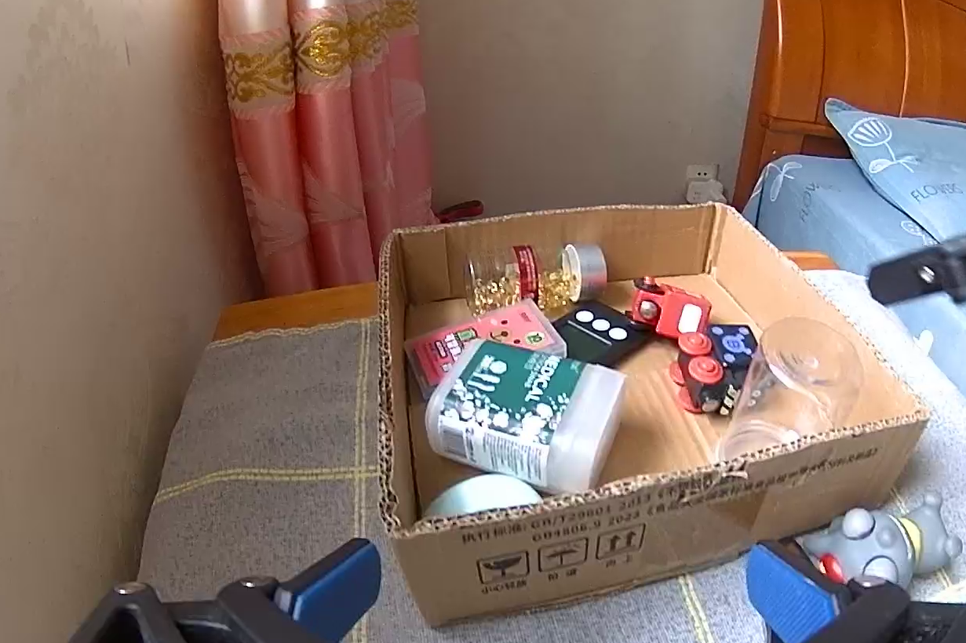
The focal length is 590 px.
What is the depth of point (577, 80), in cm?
108.7
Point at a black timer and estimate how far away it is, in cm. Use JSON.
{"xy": [603, 332], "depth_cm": 36.9}
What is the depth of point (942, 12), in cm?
94.2
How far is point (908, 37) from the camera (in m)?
0.963
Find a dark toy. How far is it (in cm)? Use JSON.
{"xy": [716, 371], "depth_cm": 30.9}
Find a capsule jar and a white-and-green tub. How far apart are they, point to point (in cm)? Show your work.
Capsule jar: at (536, 273), depth ≈ 37.2 cm
White-and-green tub: at (524, 414), depth ≈ 26.2 cm
Offset across the image ≈ 9.0 cm
Depth offset = 37.2 − 26.2 = 11.0 cm
Total distance = √(offset across the image² + depth offset²) = √(9.0² + 11.0²) = 14.2 cm
